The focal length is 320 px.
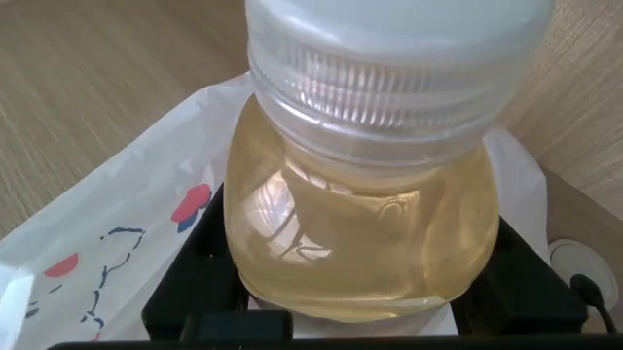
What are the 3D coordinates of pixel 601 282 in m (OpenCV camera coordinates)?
(0.225, 0.088, 0.246)

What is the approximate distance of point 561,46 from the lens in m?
0.188

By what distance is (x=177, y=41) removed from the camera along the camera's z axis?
1.127 ft

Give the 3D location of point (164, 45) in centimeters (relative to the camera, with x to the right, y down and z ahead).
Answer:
(-16.1, -13.7, 33.9)

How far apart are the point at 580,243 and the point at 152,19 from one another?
0.473m

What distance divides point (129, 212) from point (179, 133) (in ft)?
0.145

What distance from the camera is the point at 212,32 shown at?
357 millimetres

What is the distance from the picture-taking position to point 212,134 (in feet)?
0.516

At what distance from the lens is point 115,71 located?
0.313 metres

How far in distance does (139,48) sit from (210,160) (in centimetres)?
25.7

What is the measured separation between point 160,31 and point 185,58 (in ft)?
0.183

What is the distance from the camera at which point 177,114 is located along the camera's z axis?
6.26 inches

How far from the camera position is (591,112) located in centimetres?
19.3

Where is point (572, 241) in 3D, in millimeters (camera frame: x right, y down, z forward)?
(208, 57, 252)

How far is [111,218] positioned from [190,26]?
0.990ft

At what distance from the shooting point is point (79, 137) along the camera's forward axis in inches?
10.63

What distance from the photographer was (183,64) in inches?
12.84

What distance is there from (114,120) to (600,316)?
428mm
